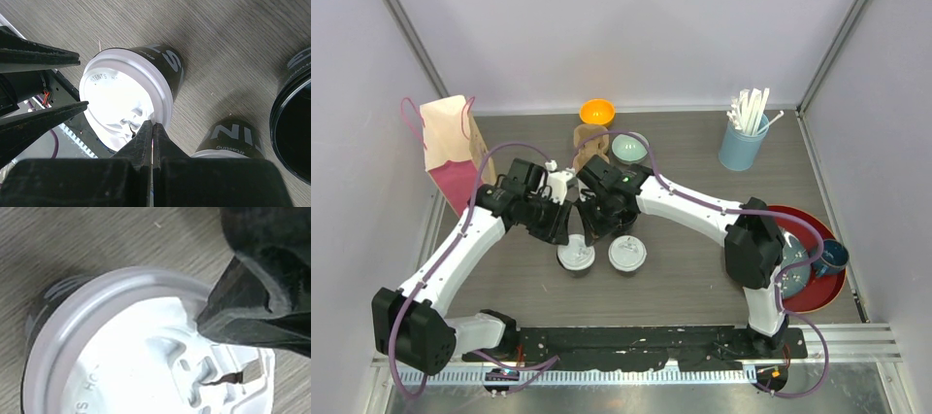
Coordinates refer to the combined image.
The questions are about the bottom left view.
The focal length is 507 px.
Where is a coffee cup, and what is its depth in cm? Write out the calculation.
Pixel: (123, 396)
Edges: (22, 382), (272, 382)
Size in pixels = 272 - 22 = 250 px
True size ~ 9.1 cm
Depth = focal length * true size / size in pixels = 507 * 9.1 / 250 = 18.5 cm
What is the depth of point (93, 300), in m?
0.16
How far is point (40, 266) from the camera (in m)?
0.26
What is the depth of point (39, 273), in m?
0.26
